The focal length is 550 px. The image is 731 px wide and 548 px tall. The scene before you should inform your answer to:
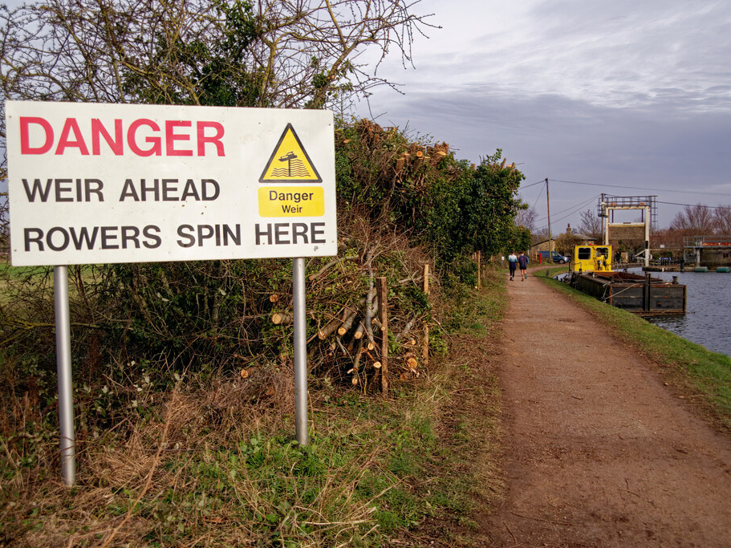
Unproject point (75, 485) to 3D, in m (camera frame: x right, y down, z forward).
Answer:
(-1.99, 1.46, 3.80)

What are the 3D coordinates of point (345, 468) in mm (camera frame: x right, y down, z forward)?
(-165, 1619, 4538)

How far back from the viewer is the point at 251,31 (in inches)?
290

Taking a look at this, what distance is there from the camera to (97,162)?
402 centimetres

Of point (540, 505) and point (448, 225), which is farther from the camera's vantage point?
point (448, 225)

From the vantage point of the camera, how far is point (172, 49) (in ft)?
22.6

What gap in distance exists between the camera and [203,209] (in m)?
4.24

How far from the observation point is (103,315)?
262 inches

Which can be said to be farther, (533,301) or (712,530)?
(533,301)

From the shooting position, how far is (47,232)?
12.8ft

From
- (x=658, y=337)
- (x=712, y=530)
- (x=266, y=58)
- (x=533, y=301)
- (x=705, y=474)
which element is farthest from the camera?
(x=533, y=301)

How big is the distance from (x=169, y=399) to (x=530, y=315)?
14.5 meters

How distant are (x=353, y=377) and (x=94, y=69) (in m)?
4.90

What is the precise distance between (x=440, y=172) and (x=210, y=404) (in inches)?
370

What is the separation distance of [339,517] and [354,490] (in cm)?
46

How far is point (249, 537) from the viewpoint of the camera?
3428 millimetres

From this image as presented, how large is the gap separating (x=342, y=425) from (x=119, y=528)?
8.82 feet

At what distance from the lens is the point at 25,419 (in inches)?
165

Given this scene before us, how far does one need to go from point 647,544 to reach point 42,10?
7.90 m

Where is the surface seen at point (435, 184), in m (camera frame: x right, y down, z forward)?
(1.54, -1.96, 12.02)

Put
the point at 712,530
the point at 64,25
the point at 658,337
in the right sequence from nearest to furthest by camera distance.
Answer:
the point at 712,530, the point at 64,25, the point at 658,337

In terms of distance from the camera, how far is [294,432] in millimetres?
4940

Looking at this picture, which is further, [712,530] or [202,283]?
[202,283]
